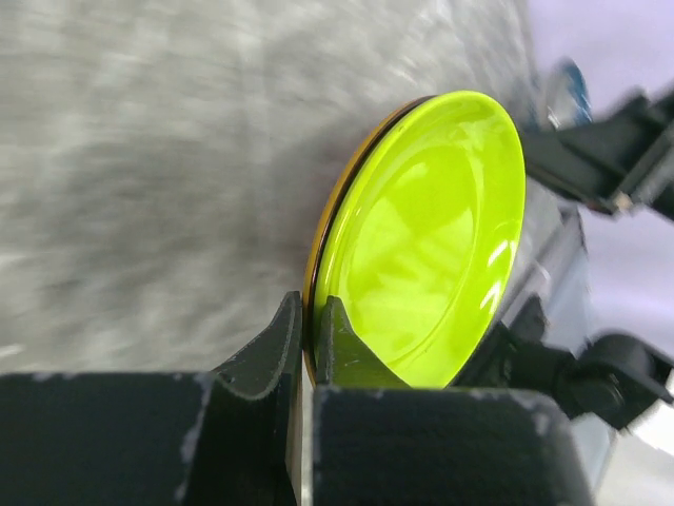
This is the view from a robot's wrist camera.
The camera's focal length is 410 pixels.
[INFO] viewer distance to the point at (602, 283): 0.68m
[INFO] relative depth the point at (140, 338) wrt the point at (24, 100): 0.04m
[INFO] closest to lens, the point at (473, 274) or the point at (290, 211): the point at (473, 274)
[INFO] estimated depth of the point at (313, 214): 0.29m
